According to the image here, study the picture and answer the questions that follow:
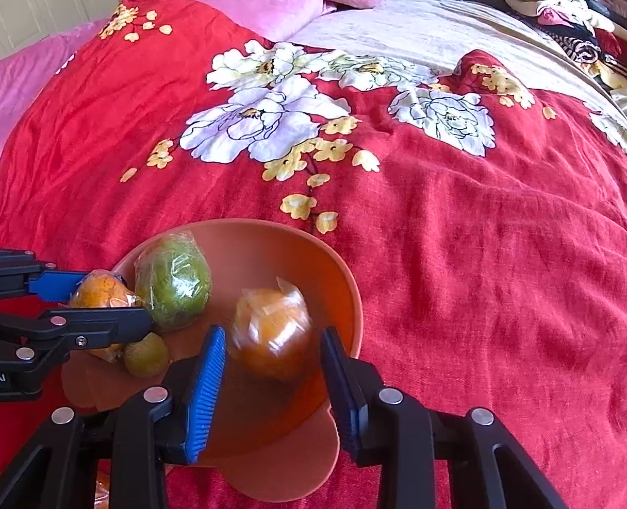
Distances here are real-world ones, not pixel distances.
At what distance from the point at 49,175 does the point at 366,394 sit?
1.242 feet

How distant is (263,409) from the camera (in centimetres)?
12.4

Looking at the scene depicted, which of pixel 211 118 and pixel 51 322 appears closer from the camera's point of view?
pixel 51 322

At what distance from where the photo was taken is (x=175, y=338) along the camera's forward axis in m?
0.154

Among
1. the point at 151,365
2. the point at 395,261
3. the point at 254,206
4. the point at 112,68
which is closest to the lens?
the point at 151,365

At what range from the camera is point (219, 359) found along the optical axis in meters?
0.105

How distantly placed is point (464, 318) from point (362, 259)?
64 millimetres

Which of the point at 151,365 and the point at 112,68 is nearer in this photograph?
the point at 151,365

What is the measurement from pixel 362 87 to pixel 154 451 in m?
0.339

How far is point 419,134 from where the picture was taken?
22.7 cm

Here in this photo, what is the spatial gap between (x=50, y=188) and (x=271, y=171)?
10.36 inches

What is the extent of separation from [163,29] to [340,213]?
35.1 cm

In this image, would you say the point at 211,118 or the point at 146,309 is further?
the point at 211,118

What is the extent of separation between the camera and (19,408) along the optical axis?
0.395 feet

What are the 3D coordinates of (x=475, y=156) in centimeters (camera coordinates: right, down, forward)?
(13.1, -7.6, 22.0)

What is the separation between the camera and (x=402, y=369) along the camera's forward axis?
13.2 centimetres

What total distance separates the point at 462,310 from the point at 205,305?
0.134 metres

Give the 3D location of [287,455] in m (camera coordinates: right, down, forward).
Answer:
(-0.007, 0.073, 0.097)

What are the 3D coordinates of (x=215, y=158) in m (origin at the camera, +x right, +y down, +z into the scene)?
(-0.076, -0.077, 0.235)

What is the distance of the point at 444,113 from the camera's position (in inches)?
9.82

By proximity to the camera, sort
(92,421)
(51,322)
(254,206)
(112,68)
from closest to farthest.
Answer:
1. (92,421)
2. (51,322)
3. (254,206)
4. (112,68)

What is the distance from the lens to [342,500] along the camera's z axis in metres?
0.097

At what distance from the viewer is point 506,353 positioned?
134mm
